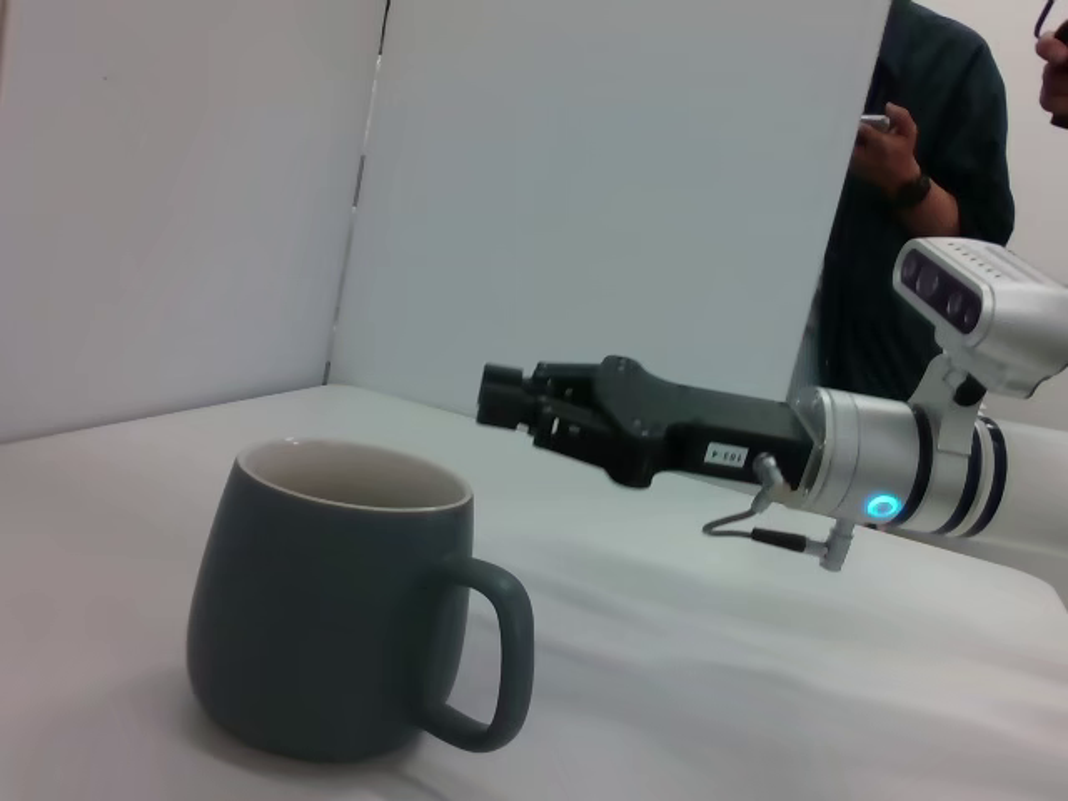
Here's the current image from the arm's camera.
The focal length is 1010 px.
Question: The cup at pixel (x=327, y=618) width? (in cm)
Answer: I'd put it at 11.2 centimetres.

